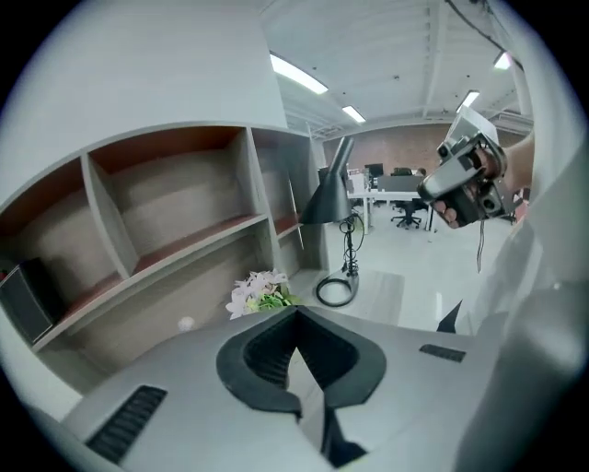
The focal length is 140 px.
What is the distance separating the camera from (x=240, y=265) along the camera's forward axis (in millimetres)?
438

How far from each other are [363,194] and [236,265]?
90.03 inches

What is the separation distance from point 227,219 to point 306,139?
1.239ft

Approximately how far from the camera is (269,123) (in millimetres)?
445

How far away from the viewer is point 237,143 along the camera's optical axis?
0.949ft

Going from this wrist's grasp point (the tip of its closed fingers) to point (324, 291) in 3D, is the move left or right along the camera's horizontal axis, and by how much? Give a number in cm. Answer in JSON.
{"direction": "right", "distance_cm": 10.7}

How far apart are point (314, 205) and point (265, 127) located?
0.233 m

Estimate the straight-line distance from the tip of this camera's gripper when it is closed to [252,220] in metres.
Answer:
0.237

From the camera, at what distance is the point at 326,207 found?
323mm

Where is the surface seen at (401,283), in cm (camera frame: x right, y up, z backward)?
(41.0, -18.1, -44.1)

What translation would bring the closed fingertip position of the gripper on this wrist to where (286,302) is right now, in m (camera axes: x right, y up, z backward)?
(-0.031, -0.138, -0.268)

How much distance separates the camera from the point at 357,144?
149.43 inches

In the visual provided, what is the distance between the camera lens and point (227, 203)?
1.246ft

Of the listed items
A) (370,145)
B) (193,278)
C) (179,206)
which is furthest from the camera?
(370,145)

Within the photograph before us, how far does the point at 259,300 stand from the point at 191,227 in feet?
0.841

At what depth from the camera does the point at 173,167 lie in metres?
0.254

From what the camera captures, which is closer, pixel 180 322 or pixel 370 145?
pixel 180 322

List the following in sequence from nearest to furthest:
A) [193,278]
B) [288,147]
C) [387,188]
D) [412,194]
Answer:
[193,278] → [288,147] → [412,194] → [387,188]

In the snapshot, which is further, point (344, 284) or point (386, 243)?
point (386, 243)

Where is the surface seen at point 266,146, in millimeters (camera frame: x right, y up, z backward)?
(-98, 313, -427)

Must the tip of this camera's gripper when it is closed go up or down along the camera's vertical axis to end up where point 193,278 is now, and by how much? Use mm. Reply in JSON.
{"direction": "down", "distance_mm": 64}

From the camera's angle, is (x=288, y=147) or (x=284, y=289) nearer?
(x=284, y=289)

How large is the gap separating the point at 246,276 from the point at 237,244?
11.7 cm

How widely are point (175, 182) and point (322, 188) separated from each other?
374mm

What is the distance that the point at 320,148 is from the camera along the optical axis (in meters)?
4.271

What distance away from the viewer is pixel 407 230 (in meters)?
2.147

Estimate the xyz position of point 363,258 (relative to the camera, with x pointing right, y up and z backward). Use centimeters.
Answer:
(92.6, -29.7, -173.3)
